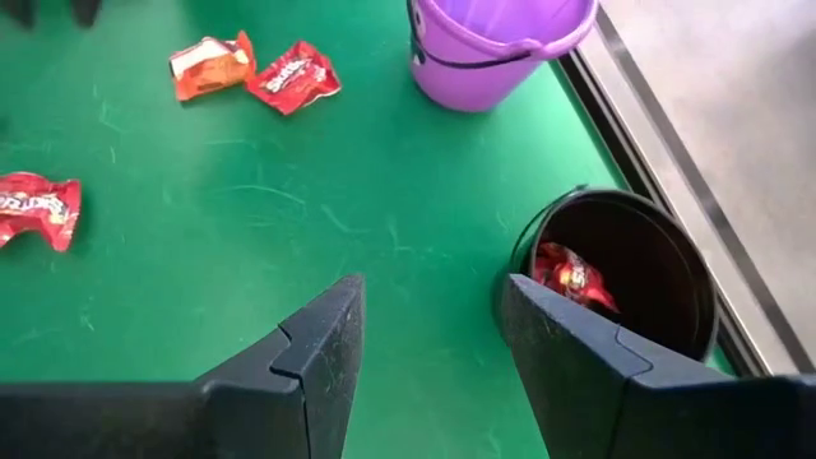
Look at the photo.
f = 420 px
| left or right from the fingertips to the red-wrapped candy located at [565, 274] | Right. |
| the red candy located at [298, 80] vertical displacement from fingertip boresight, wrist camera | Up 1.8 inches. |
| gripper lateral delta to the red candy located at [298, 80] | Left 4.6 inches. |
